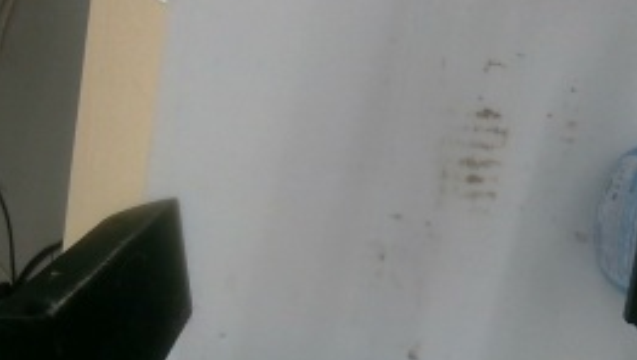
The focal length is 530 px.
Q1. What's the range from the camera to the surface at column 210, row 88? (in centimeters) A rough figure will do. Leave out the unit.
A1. 43

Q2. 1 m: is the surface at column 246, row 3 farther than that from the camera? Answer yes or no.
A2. no

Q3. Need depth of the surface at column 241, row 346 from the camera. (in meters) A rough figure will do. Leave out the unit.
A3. 0.42

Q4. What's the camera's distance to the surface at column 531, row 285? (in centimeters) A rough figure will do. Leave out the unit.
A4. 35

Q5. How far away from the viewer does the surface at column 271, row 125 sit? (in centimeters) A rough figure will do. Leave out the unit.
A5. 41

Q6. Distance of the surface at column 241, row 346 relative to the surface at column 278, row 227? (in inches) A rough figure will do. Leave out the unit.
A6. 4

